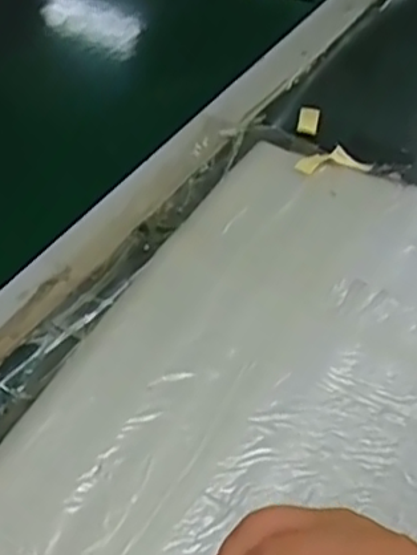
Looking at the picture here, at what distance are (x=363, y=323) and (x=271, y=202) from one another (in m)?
0.122

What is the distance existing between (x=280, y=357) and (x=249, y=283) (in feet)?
0.192

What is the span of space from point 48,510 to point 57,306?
0.146 m

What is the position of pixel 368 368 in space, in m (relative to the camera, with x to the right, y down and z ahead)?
(0.098, 0.057, 0.466)

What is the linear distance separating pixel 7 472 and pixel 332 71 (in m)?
0.463

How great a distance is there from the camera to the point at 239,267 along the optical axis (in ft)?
1.674

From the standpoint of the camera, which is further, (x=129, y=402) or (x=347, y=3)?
(x=347, y=3)

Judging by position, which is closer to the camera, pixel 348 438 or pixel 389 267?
pixel 348 438

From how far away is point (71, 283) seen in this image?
50.2 centimetres

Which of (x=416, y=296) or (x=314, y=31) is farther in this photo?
(x=314, y=31)

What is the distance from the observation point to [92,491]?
0.394 metres

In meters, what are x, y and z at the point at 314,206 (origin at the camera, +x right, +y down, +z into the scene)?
(0.076, -0.051, 0.564)

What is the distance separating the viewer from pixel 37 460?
1.325 feet

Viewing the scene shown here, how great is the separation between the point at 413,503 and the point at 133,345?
0.187 metres

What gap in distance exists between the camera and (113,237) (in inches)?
21.00

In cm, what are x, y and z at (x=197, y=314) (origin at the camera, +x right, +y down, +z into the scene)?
(-0.7, 2.4, 48.5)

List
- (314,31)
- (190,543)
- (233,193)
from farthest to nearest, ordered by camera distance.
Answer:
(314,31), (233,193), (190,543)

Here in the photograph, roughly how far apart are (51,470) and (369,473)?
0.178 meters

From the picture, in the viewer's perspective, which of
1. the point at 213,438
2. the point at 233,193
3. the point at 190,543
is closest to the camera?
the point at 190,543

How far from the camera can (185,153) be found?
61.0cm

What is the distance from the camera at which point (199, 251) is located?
0.517 m

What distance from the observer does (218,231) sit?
536mm

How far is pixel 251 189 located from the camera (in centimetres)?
57.3
